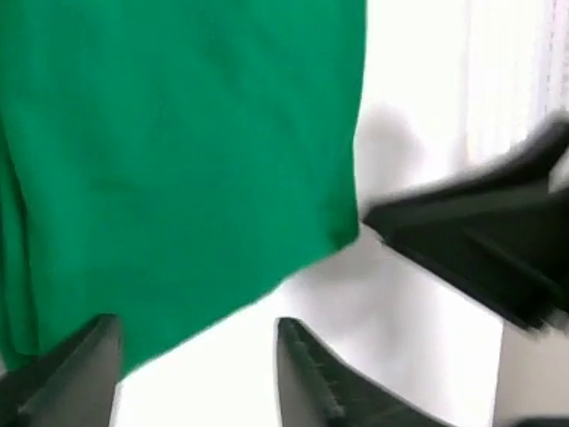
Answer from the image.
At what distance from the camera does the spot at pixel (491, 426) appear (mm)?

Approximately 707mm.

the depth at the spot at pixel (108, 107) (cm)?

Looks like 19.3cm.

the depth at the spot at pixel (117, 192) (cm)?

About 20.2cm.

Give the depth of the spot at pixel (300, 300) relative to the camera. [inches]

The camera is 12.8in from the spot at pixel (300, 300).

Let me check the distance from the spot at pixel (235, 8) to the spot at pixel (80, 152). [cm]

I'd say 9.6cm.

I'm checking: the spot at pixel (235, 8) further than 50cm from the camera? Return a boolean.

False

